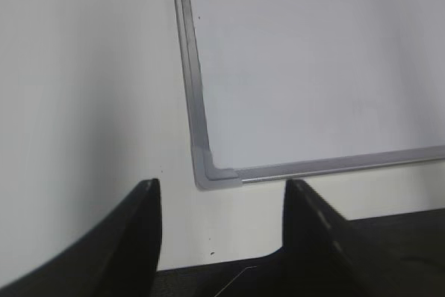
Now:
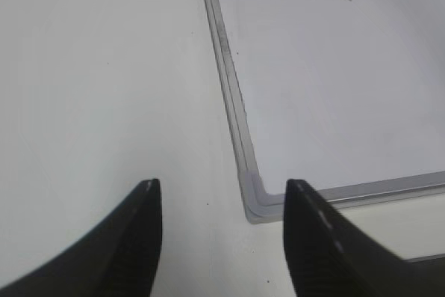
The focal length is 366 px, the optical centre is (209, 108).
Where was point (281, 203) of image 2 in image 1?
[228, 178]
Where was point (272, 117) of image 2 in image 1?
[227, 93]
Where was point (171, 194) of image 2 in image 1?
[130, 163]
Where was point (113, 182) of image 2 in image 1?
[75, 148]
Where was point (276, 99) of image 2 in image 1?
[232, 73]
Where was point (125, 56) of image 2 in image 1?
[81, 7]
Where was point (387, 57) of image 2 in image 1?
[338, 38]
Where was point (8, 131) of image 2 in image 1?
out of view
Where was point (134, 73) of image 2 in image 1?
[92, 30]
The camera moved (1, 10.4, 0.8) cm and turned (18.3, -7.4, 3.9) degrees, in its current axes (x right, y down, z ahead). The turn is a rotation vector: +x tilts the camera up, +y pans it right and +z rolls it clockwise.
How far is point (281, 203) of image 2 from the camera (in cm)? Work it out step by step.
Match in image 1: (228, 178)
Lens distortion: small
Corrected for the turn = (228, 178) rotated by (-18.3, 7.4, -3.9) degrees = (292, 311)
Shift in y = 311 - 203 = 108 px
Pixels from centre = 311 - 108 = 203 px
Depth = (focal length * move down - pixels from centre * move ahead) / shift = (366 * 10.4 - 203 * 0.8) / 108 = (3806.4 - 162.4) / 108 = 3644 / 108 = 33.7 cm
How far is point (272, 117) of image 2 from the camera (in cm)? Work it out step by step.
Match in image 1: (227, 93)
Lens distortion: small
Corrected for the turn = (227, 93) rotated by (-18.3, 7.4, -3.9) degrees = (280, 210)
Shift in y = 210 - 117 = 93 px
Pixels from centre = 210 - 108 = 102 px
Depth = (focal length * move down - pixels from centre * move ahead) / shift = (366 * 10.4 - 102 * 0.8) / 93 = (3806.4 - 81.6) / 93 = 3724.8 / 93 = 40.1 cm
